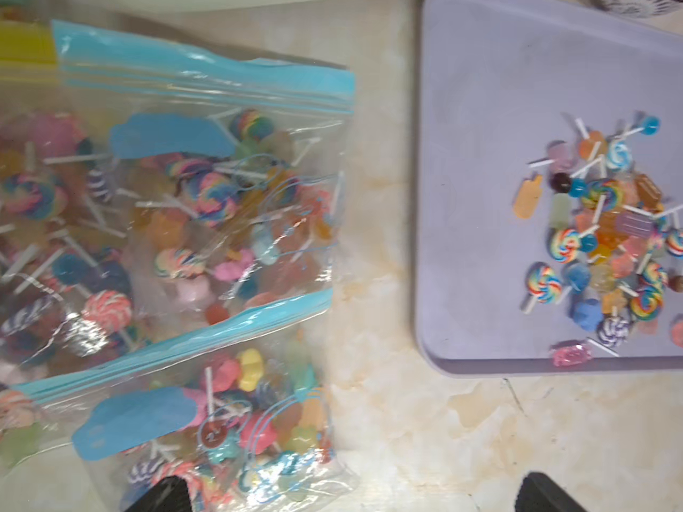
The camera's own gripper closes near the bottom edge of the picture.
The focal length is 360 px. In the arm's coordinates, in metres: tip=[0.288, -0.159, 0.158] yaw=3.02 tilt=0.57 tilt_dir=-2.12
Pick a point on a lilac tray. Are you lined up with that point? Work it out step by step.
Lilac tray: pixel (529, 61)
Going straight down, the gripper lands at: (293, 395)
Offset right in the picture ≈ 0.180 m
Offset up in the picture ≈ 0.230 m
Picture right, in the arm's axes = (cos(yaw), sin(yaw)) = (cos(3.02), sin(3.02)) = (-0.993, 0.121)
Picture up, in the arm's axes = (-sin(yaw), cos(yaw)) = (-0.121, -0.993)
Move = offset right × picture right + offset up × picture up = 0.180 × (-0.993, 0.121) + 0.230 × (-0.121, -0.993) = (-0.207, -0.207) m
Target = tip + move = (0.288, -0.159) + (-0.207, -0.207) = (0.081, -0.366) m
Length of the move = √((-0.207)² + (-0.207)²) = 0.293 m
Lined up (within 0.02 m)? 0.293 ≥ 0.02, so no
